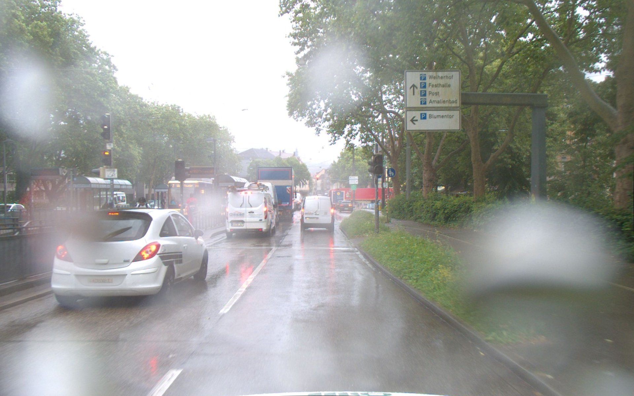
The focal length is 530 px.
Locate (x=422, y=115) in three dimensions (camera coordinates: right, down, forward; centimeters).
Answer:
(329, -246, 1746)

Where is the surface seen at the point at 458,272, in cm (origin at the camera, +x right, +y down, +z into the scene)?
(255, 140, 1002)

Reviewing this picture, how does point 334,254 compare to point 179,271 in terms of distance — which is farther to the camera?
point 334,254

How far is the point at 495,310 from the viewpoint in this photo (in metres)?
6.86

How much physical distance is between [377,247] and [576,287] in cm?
787

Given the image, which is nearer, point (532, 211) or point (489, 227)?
point (532, 211)

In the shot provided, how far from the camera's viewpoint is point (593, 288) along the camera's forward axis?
8.91 meters

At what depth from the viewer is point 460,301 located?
756 cm

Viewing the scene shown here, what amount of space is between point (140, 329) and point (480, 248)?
1138cm

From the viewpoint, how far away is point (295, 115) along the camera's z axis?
41786mm

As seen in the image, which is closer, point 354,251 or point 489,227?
point 354,251

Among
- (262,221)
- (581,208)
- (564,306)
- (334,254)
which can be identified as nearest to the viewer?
(564,306)

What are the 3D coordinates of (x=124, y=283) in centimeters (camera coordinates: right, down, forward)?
(-277, 118, 747)

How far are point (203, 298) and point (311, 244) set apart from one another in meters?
17.7

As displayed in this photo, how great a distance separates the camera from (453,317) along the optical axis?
729 cm

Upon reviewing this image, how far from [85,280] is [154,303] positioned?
1.00 metres

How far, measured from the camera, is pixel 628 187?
12565mm

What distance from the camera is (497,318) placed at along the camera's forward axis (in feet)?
21.3

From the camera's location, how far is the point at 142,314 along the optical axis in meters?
7.77

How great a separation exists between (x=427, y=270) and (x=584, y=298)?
2.88 m

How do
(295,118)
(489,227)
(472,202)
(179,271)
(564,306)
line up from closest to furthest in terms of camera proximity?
1. (564,306)
2. (179,271)
3. (489,227)
4. (472,202)
5. (295,118)

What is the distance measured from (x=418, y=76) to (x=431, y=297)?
1042 cm

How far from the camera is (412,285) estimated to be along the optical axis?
32.2ft
